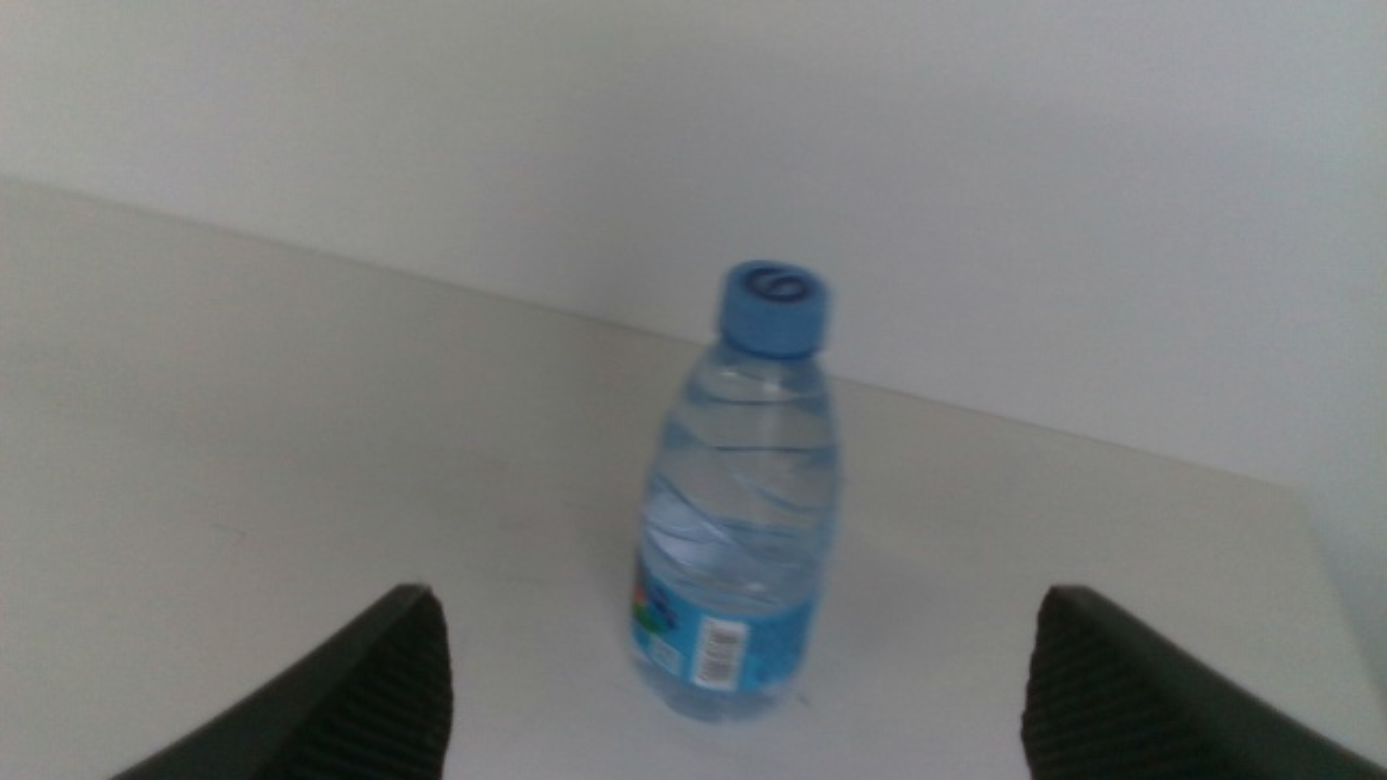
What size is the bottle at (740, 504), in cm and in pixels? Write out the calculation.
Real size ≈ 13.9 cm
Opposite edges: (709, 694), (781, 265)
Size in pixels = √((781 - 709)² + (694 - 265)²) = 435 px
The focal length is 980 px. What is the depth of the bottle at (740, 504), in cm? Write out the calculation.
Depth = focal length · real size / size in pixels = 980 · 13.9 / 435 = 31.3 cm
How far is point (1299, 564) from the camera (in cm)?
44.1
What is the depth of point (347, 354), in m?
0.474
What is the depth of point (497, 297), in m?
0.536
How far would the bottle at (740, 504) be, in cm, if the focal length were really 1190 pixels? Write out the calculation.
Depth = focal length · real size / size in pixels = 1190 · 13.9 / 435 = 38.0 cm
